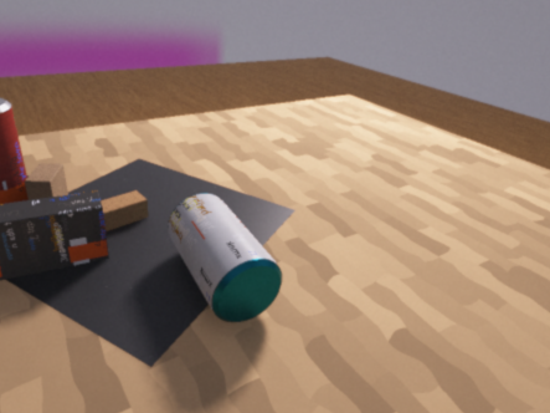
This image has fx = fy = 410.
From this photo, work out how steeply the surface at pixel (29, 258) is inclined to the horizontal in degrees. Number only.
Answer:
90
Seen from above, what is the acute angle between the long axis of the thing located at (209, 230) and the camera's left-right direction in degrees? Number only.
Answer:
59
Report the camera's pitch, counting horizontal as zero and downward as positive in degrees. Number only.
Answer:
30
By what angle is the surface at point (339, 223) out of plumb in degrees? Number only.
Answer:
90
